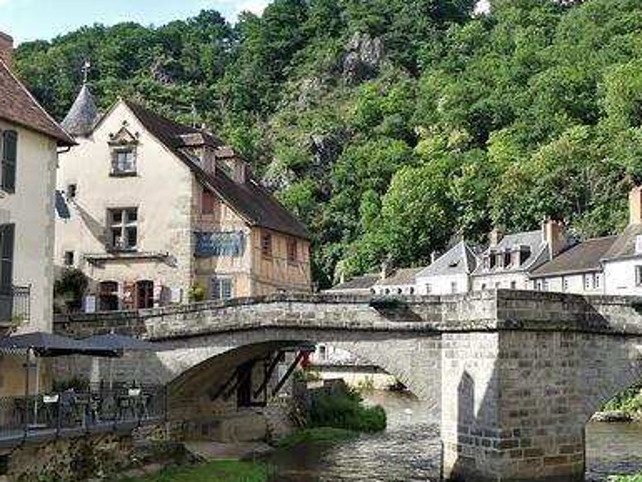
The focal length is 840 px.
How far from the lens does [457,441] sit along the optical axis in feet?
72.3

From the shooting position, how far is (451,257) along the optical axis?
6938 cm

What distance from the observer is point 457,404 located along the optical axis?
72.3 ft

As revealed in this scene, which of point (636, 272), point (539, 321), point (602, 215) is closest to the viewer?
point (539, 321)

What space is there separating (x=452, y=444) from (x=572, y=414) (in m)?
3.28

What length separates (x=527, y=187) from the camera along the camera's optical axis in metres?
75.4

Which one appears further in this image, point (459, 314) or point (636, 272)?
point (636, 272)

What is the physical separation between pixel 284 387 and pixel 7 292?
18.1 meters

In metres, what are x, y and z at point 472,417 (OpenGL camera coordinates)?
(3.94, -4.60, -21.48)

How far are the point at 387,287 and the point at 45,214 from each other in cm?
5379

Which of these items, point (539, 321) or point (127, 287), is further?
point (127, 287)

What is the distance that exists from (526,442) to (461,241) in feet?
178

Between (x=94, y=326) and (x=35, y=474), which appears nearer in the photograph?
(x=35, y=474)

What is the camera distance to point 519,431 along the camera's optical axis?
21.0m

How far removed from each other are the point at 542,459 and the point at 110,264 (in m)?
18.8

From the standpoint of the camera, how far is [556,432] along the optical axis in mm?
21584

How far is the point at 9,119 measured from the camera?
69.9ft

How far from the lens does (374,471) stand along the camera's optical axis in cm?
2516

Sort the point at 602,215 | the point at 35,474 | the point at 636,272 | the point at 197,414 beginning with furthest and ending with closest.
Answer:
the point at 602,215 > the point at 636,272 > the point at 197,414 > the point at 35,474

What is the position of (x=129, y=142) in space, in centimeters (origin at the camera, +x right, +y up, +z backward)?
(-748, 383, -3321)

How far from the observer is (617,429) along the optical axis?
1416 inches

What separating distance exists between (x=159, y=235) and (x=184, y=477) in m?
13.3

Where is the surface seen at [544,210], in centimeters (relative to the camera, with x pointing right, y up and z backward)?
(1961, 263, -7273)
